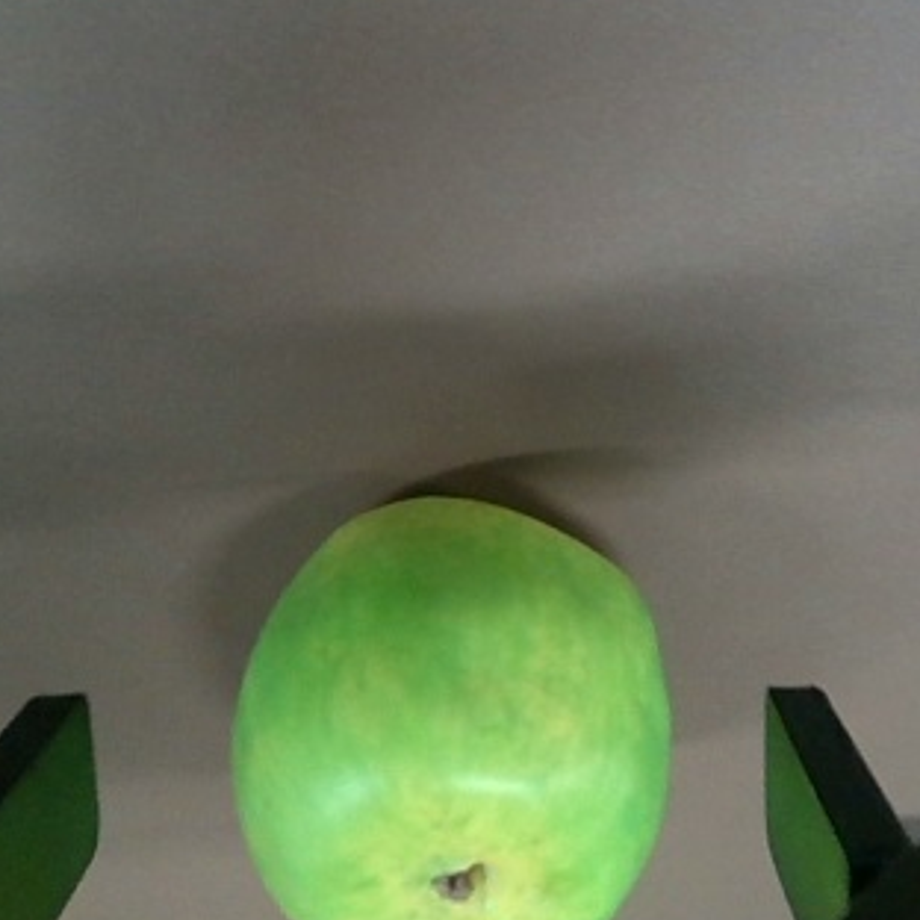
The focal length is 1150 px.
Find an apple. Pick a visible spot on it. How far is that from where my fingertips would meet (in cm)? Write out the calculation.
Where the fingertips would meet: at (430, 712), depth ≈ 16.4 cm
Apple: at (455, 741), depth ≈ 17.5 cm
Ahead = object depth - fingertip depth = 17.5 - 16.4 = 1.1 cm
Right of the fingertips ≈ 0.3 cm
Down from the fingertips ≈ 0.9 cm
Distance = √(ahead² + right² + down²) = √(1.1² + 0.3² + 0.9²) = 1.5 cm
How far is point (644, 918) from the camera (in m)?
0.288
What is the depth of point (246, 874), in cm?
28.2
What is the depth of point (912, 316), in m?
0.209
